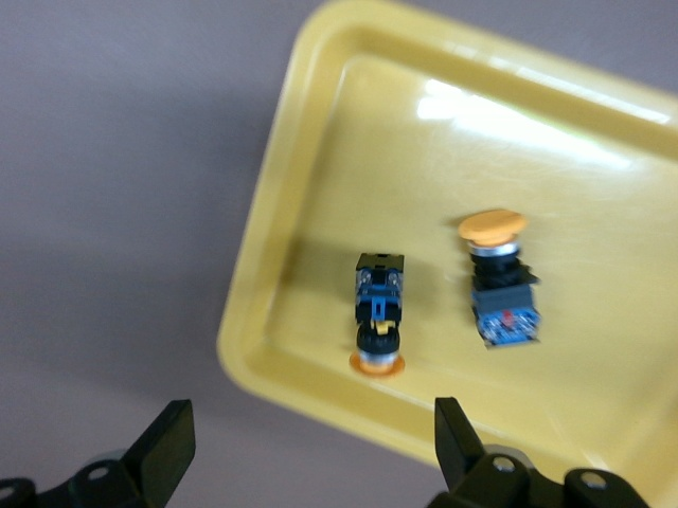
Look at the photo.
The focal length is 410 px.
**How far must I translate sideways so my jaws align with the yellow tray at [420, 121]? Measure in centimeters.**
6.0 cm to the right

**Robot: what's my move to the yellow-capped button at [493, 228] in my own frame, on all axes? Measure in centimeters.**
10.0 cm to the right, 6.7 cm up, 8.3 cm forward

**Tell me the along-axis distance from the gripper's tips to the yellow tray at [420, 121]. Measure in centimeters.**
10.2 cm

